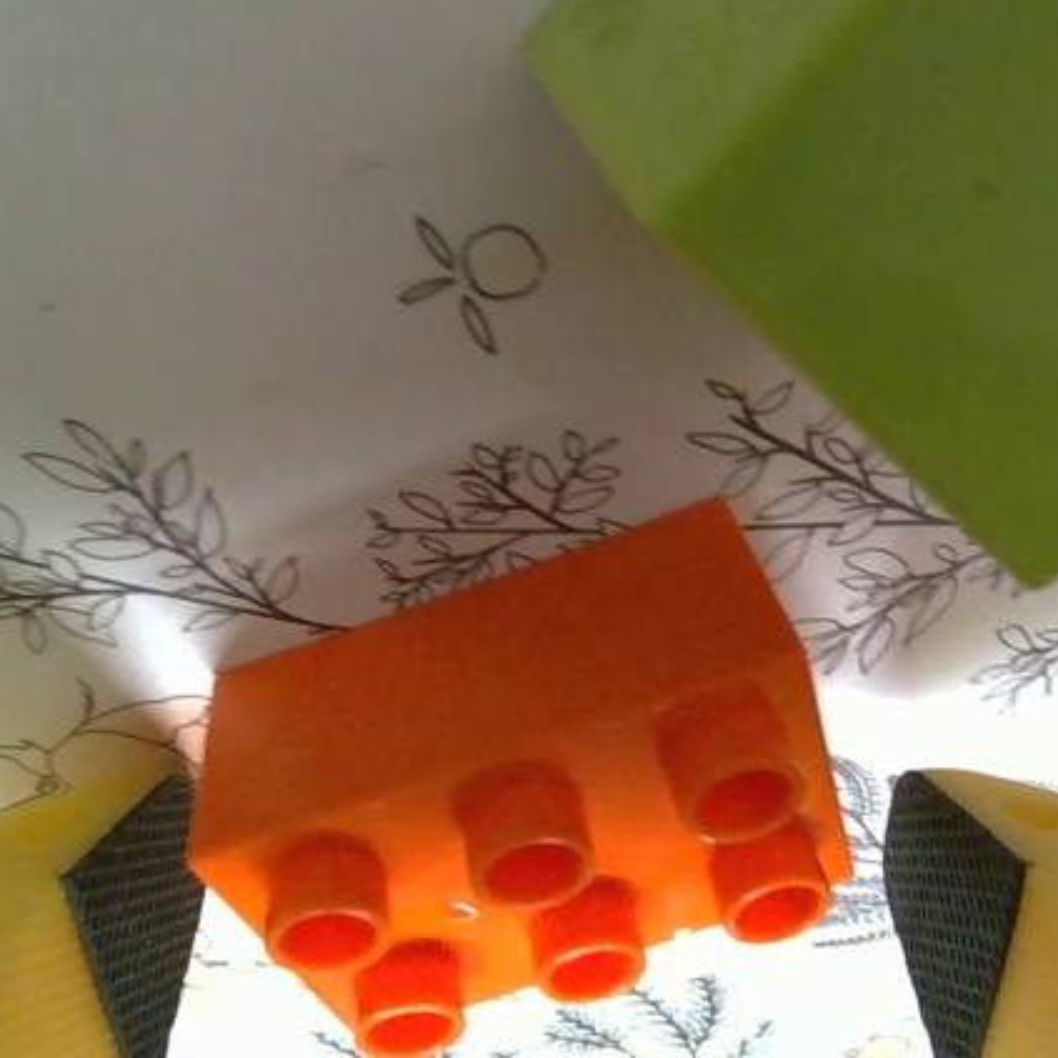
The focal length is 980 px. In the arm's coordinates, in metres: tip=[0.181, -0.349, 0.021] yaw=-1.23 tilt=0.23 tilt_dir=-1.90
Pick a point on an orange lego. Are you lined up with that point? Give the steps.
Orange lego: at (473, 796)
Spot straight below the gripper: (542, 815)
Offset right in the image ≈ -0.008 m
Offset up in the image ≈ 0.022 m
Image right, in the arm's axes = (cos(yaw), sin(yaw)) = (cos(-1.23), sin(-1.23)) = (0.334, -0.942)
Image up, in the arm's axes = (-sin(yaw), cos(yaw)) = (0.942, 0.334)
Move = offset right * image right + offset up * image up = -0.008 * (0.334, -0.942) + 0.022 * (0.942, 0.334) = (0.018, 0.015) m
Target = tip + move = (0.181, -0.349) + (0.018, 0.015) = (0.199, -0.334) m
Length of the move = sqrt(0.018^2 + 0.015^2) = 0.023 m
Lined up (within 0.02 m)? 0.023 >= 0.02, so no
